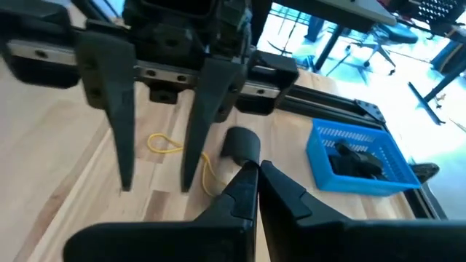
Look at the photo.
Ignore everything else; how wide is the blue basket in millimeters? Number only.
158
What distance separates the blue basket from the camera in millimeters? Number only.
426
